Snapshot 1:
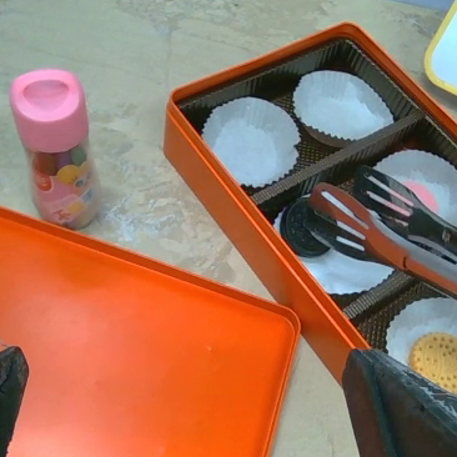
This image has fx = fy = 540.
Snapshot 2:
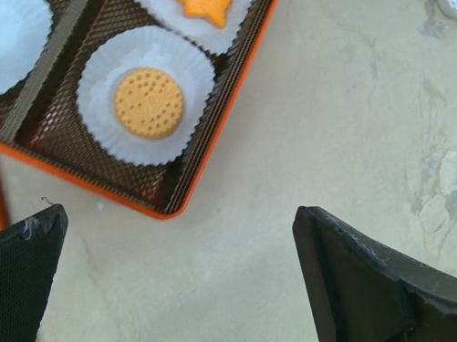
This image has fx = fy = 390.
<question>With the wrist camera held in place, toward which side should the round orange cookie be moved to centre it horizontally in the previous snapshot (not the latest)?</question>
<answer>left</answer>
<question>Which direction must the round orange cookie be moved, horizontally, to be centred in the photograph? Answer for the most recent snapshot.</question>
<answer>right</answer>
